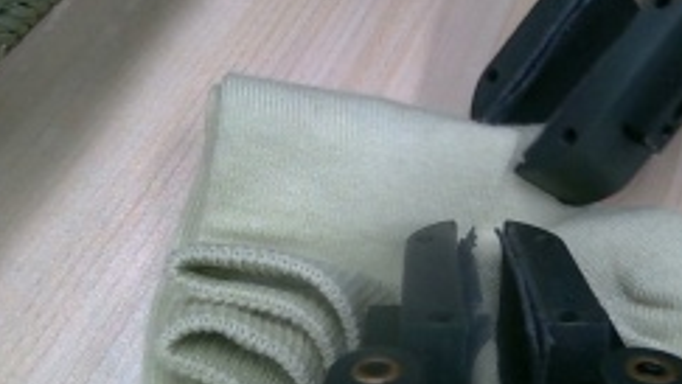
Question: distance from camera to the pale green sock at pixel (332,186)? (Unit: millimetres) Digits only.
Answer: 94

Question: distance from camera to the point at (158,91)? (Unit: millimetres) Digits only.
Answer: 137

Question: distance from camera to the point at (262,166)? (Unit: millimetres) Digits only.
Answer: 94

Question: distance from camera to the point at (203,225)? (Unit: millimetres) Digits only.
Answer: 93

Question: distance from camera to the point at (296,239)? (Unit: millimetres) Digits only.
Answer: 92

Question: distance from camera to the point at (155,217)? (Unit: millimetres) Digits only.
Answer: 121

